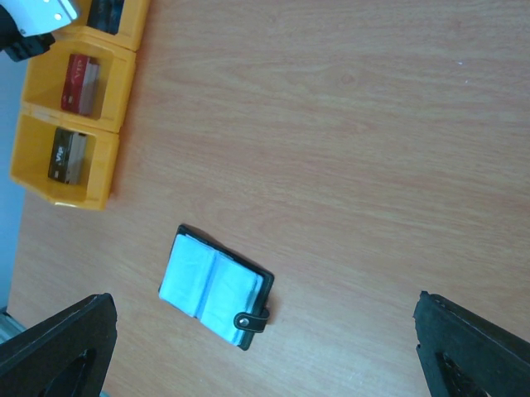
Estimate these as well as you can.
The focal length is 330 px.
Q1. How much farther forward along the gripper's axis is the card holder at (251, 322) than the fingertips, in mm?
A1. 195 millimetres along the approach axis.

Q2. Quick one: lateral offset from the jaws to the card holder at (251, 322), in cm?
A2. 1.5 centimetres left, more or less.

